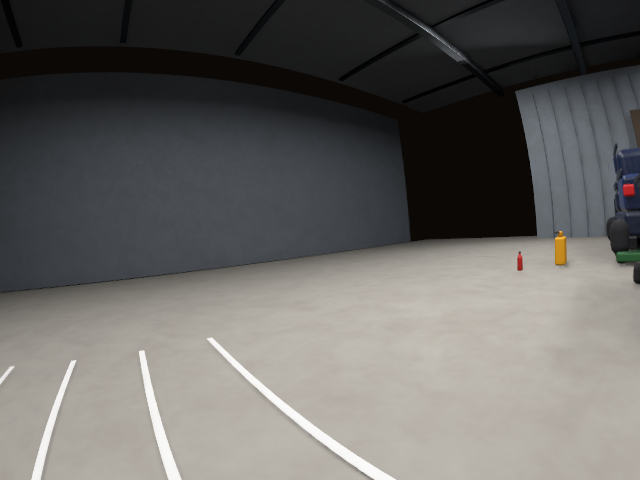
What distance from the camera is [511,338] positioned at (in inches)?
49.68

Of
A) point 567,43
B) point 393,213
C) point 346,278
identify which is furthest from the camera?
point 393,213

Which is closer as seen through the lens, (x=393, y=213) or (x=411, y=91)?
(x=411, y=91)

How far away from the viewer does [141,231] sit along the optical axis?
5.386 meters

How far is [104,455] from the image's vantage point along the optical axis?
0.571 metres

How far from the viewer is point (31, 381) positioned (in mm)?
873

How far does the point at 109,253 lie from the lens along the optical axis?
16.282ft

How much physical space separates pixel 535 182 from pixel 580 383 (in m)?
7.812

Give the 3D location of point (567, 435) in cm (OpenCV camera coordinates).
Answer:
(70.3, 55.5, 50.3)

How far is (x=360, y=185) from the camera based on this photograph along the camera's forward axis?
29.655ft

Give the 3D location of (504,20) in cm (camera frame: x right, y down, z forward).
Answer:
(361.0, -429.5, 390.1)

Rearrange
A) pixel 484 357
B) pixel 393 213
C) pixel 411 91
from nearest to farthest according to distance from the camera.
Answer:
pixel 484 357 < pixel 411 91 < pixel 393 213

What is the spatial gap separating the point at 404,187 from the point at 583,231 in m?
6.325

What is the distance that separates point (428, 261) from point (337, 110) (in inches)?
236.85

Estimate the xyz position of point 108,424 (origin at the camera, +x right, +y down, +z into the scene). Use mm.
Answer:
(-764, 666, 736)

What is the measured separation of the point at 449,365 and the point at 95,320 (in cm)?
277.1

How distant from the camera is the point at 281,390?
108.9cm

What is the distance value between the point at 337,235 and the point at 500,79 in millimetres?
6617

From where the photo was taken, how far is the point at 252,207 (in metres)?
6.924

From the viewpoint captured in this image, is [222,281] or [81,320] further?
[222,281]

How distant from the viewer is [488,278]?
276.0 centimetres

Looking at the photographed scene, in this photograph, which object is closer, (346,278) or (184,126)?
(346,278)

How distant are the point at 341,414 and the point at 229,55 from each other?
655.9cm
